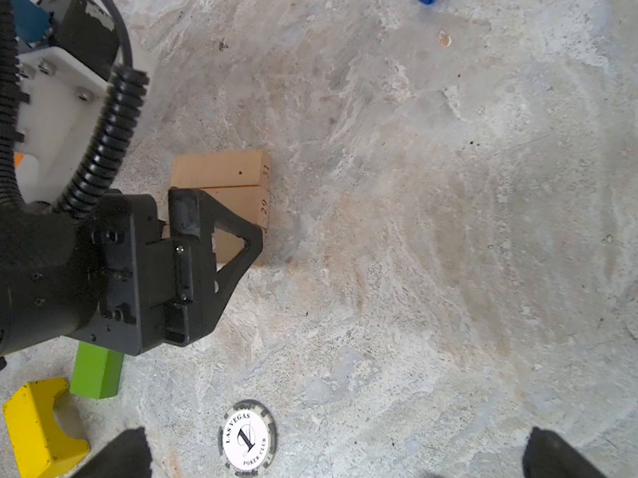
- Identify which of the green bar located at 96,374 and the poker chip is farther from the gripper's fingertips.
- The green bar.
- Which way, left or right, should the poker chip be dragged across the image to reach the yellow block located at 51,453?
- Left.
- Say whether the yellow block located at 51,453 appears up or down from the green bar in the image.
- Down.
